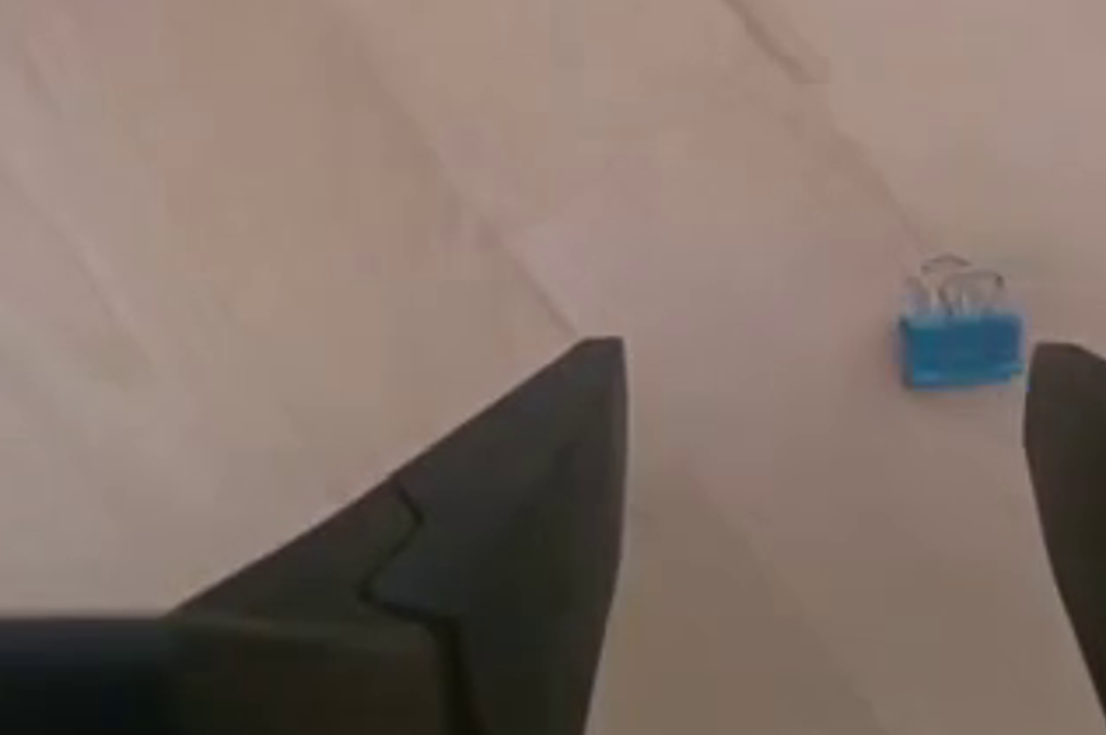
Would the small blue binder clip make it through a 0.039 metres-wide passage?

Yes

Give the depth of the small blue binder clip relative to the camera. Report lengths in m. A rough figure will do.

0.16 metres

